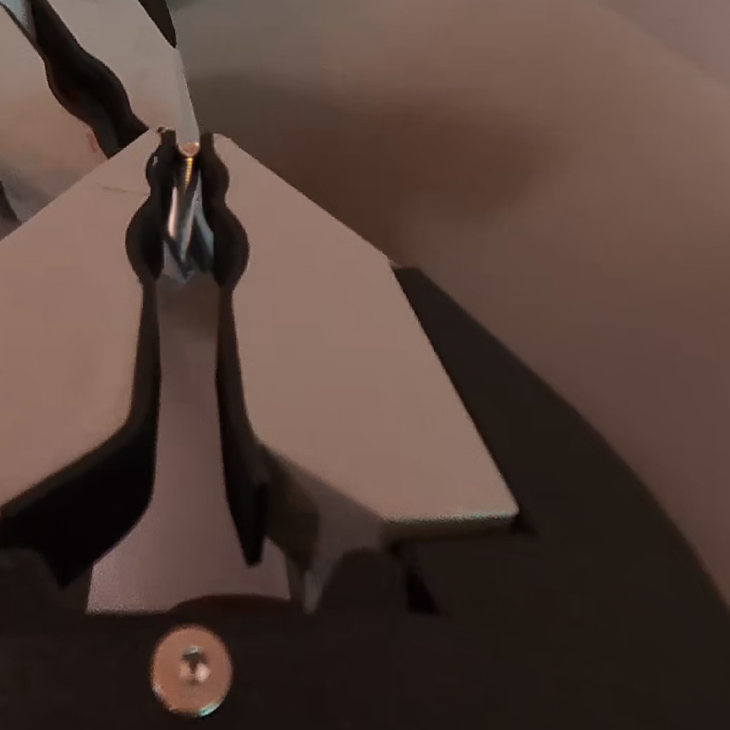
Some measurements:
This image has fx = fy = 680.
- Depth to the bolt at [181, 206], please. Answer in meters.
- 0.126 m.
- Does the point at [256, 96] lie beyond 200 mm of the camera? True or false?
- True.
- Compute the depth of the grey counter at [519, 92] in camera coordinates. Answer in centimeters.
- 26.9 cm.
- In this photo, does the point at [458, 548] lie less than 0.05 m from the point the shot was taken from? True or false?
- False.
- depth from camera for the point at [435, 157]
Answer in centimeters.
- 25.9 cm.
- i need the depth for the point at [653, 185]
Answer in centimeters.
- 25.1 cm.
